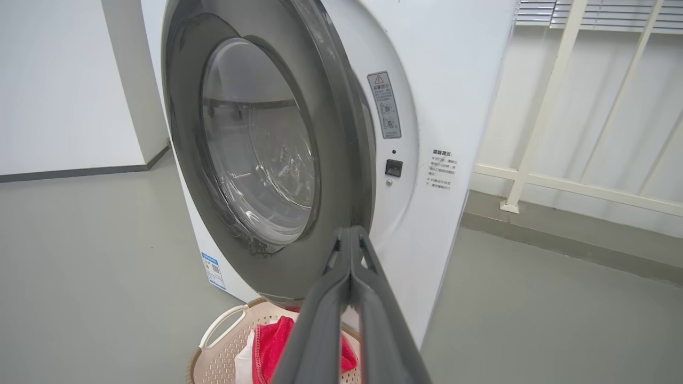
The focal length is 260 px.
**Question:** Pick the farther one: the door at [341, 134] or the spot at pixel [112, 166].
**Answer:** The spot at pixel [112, 166]

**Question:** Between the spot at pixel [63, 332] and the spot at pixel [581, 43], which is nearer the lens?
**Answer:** The spot at pixel [63, 332]

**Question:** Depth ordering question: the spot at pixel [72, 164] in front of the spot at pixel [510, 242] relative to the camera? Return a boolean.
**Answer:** False

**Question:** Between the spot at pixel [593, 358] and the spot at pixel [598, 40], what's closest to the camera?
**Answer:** The spot at pixel [593, 358]

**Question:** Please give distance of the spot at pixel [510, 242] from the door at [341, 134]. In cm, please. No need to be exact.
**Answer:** 100 cm

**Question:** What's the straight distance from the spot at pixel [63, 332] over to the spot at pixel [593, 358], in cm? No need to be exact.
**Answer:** 126 cm

